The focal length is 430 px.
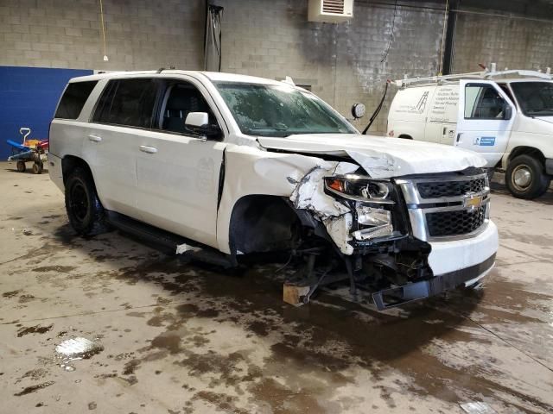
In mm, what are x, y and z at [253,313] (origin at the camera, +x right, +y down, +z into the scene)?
(-179, 836, 3406)

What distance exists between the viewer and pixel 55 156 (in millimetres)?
5512

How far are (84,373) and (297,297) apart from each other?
1605mm

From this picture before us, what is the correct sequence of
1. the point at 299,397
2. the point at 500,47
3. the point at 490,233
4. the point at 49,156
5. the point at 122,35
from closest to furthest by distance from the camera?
the point at 299,397
the point at 490,233
the point at 49,156
the point at 122,35
the point at 500,47

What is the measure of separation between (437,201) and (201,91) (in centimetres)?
217

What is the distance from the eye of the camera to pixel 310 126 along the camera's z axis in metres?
3.99

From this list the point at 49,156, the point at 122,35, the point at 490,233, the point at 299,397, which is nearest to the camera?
the point at 299,397

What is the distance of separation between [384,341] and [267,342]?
813 millimetres

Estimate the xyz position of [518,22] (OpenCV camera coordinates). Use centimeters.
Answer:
(818, -623, 1466)

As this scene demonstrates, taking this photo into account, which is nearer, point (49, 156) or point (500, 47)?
point (49, 156)

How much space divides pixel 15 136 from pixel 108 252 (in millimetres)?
8879

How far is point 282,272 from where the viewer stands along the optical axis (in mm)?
4293

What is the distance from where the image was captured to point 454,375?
2646 millimetres

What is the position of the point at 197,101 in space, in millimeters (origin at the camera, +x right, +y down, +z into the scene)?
(-725, -970, 3982)

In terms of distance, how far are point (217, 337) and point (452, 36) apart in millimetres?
13937

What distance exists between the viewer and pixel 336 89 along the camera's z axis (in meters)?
13.5

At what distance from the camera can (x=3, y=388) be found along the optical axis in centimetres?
241

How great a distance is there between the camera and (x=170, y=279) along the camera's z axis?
4055mm

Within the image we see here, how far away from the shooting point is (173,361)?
8.90 ft

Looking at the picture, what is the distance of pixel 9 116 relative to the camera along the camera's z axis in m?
11.5

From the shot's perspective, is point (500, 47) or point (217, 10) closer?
point (217, 10)

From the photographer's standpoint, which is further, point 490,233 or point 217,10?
point 217,10

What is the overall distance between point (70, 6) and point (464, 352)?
12.2 meters
